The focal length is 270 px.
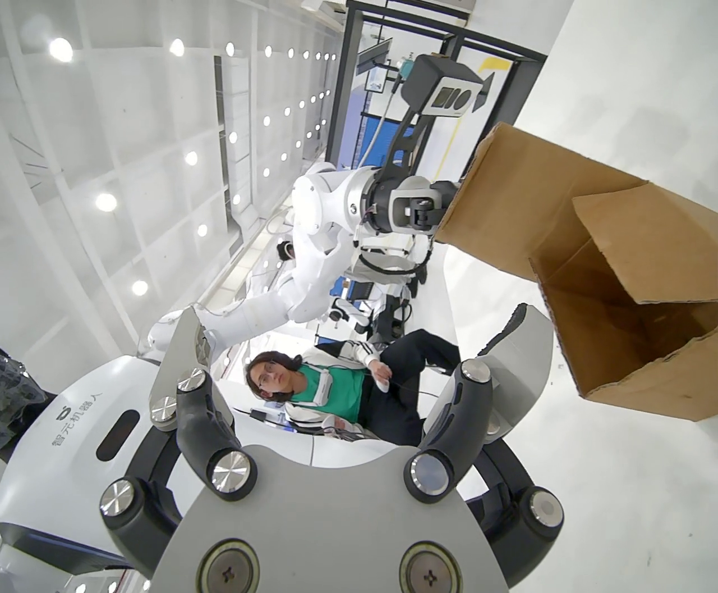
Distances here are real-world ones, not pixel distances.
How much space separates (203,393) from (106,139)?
155.78 inches

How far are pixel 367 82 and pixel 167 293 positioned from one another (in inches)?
159.75

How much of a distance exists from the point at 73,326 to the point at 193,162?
2.539 m

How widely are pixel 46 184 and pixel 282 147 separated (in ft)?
12.792

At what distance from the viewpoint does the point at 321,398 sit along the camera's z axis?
49.21 inches

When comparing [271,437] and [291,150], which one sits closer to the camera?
[271,437]

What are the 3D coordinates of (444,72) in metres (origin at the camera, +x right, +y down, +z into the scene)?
(0.080, -0.164, 0.187)

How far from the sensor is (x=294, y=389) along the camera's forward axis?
1.238 m

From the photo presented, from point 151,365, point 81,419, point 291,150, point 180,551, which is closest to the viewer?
point 180,551

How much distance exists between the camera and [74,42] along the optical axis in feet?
7.199

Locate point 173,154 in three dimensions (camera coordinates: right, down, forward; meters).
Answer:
(-2.183, -1.835, 3.512)

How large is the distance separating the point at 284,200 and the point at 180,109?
8.378ft

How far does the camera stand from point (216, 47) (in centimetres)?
353.9

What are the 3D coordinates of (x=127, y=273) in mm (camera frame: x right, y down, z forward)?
(-2696, -249, 3437)

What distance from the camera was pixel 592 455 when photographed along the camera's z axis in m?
0.183

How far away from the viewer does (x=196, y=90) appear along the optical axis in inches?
137.82

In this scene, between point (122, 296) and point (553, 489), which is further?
point (122, 296)

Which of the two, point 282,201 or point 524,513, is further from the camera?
point 282,201

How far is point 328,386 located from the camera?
1283mm

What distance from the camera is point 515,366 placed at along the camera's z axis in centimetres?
7.4

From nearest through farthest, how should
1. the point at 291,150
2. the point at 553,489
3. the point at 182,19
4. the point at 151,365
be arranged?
the point at 553,489
the point at 151,365
the point at 182,19
the point at 291,150

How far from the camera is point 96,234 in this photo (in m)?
2.956

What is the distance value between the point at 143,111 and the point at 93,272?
6.381ft
